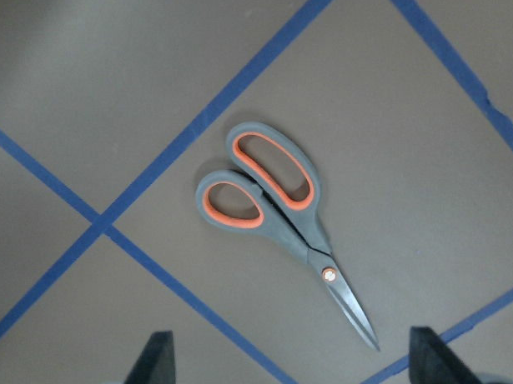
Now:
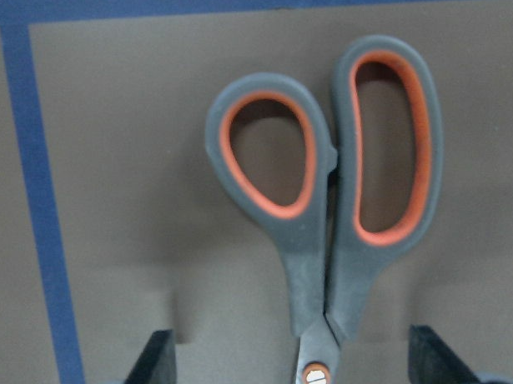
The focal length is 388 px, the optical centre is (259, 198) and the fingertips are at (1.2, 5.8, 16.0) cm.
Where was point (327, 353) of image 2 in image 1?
[326, 261]
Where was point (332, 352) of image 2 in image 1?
[327, 259]
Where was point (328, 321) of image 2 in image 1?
[314, 248]
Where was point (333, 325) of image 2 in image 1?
[318, 248]
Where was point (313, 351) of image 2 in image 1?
[319, 265]
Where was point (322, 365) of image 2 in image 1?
[328, 268]
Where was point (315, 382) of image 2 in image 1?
[330, 277]
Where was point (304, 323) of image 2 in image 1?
[305, 257]
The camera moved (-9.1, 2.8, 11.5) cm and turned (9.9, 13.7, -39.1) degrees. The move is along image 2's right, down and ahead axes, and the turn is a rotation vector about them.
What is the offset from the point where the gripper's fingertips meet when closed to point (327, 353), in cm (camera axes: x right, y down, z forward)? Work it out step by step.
In image 1: (326, 261)
Lens distortion: small
Corrected for the turn = (326, 261) rotated by (-9.9, -13.7, 39.1) degrees = (160, 327)
Shift in x = 160 - 327 = -167 px
Pixels from centre = 160 - 259 = -99 px
Depth = (focal length * move right - pixels from centre * move ahead) / shift = (388 * (-9.1) - (-99) * 11.5) / (-167) = (-3530.8 - (-1138.5)) / (-167) = -2392.3 / (-167) = 14.3 cm
Right of the camera = (x - centre x) * depth / focal length = (327 - 259) * 14.3 / 388 = 2.5 cm
Down from the camera = (y - centre y) * depth / focal length = (353 - 198) * 14.3 / 388 = 5.7 cm
Offset = (right, down, depth) - fingertips = (2.5, 5.7, 14.3) - (1.2, 5.8, 16.0) = (1.3, -0.1, -1.7) cm
Would closing now pinch that exact spot? yes
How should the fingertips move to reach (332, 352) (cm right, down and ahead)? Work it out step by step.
In image 1: (327, 259)
Lens distortion: small
Corrected for the turn = (327, 259) rotated by (-9.9, -13.7, 39.1) degrees = (162, 325)
Shift in x = 162 - 332 = -170 px
Pixels from centre = 162 - 259 = -97 px
Depth = (focal length * move right - pixels from centre * move ahead) / shift = (388 * (-9.1) - (-97) * 11.5) / (-170) = (-3530.8 - (-1115.5)) / (-170) = -2415.3 / (-170) = 14.2 cm
Right of the camera = (x - centre x) * depth / focal length = (332 - 259) * 14.2 / 388 = 2.7 cm
Down from the camera = (y - centre y) * depth / focal length = (352 - 198) * 14.2 / 388 = 5.6 cm
Offset = (right, down, depth) - fingertips = (2.7, 5.6, 14.2) - (1.2, 5.8, 16.0) = (1.5, -0.2, -1.8) cm
Would closing now pinch that exact spot? yes
